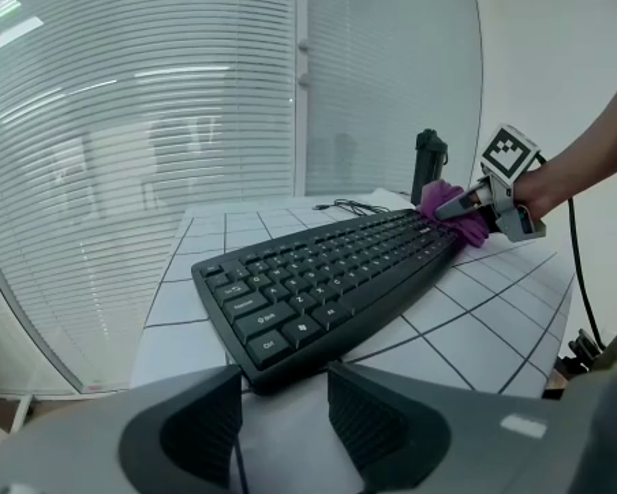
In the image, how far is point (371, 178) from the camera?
2.475 feet

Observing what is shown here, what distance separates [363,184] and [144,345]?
0.778 metres

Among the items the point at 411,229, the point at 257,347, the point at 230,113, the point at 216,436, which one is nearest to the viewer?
the point at 216,436

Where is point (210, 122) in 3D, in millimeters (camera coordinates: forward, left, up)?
(455, 243, 327)

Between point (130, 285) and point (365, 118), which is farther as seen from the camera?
point (365, 118)

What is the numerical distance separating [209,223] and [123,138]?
0.359 m

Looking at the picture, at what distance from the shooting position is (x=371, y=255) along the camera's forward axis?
0.215 metres

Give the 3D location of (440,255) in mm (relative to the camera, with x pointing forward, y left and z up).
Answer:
(236, -164, -9)

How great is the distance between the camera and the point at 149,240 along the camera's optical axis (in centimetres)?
49.1

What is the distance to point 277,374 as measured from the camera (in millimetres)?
97

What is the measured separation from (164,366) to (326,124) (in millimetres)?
692

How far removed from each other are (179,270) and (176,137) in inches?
16.75

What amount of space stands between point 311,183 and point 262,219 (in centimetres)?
32.9

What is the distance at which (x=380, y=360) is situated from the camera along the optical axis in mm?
121

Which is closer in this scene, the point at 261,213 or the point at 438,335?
the point at 438,335

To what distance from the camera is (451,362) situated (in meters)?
0.118

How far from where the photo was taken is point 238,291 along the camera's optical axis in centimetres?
14.6

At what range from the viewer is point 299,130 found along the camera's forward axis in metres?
0.550

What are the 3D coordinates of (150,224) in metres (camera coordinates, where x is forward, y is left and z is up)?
(0.479, 0.434, 0.070)

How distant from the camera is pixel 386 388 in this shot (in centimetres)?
6.2

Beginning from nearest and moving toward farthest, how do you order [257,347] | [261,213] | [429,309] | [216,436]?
[216,436], [257,347], [429,309], [261,213]

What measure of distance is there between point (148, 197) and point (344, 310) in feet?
1.888

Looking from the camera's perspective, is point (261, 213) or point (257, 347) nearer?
point (257, 347)
